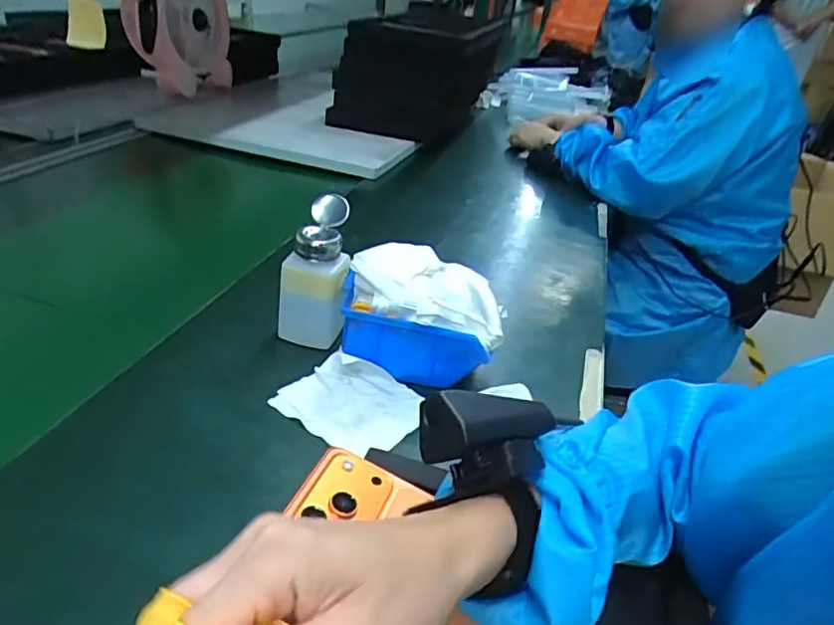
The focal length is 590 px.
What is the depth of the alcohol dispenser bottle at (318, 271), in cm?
53.6
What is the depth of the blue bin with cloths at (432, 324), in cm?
54.3
